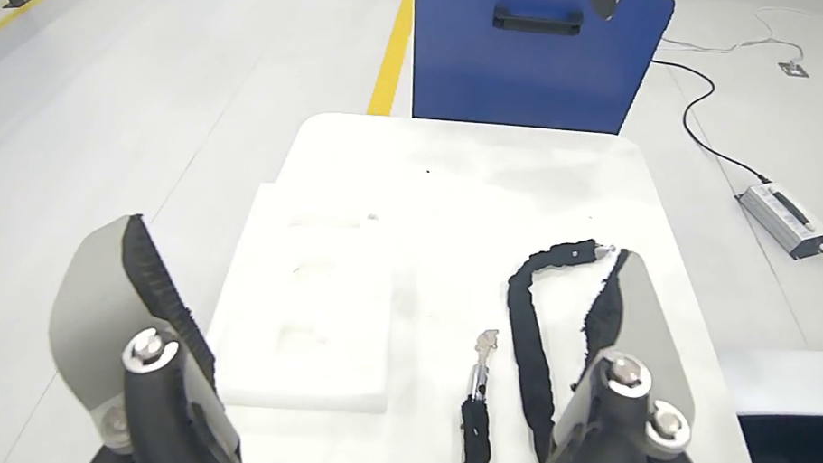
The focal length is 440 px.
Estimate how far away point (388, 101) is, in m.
1.88
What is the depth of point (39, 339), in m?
1.15
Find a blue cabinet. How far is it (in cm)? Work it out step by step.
Location: (535, 44)
Opposite edges: (416, 20), (660, 40)
Size in pixels = sqrt((660 - 416)^2 + (40 - 20)^2) = 245 px
Real size ≈ 40.3 cm
Distance from the camera = focal length * real size / size in pixels = 440 * 40.3 / 245 = 72.4 cm
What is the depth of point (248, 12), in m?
2.49
